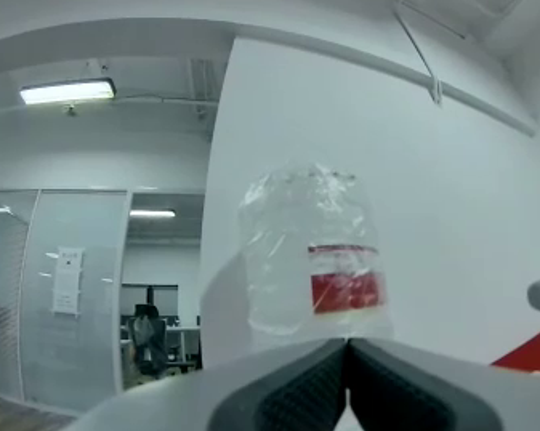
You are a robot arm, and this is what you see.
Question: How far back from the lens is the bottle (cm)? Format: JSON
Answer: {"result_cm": 33.9}

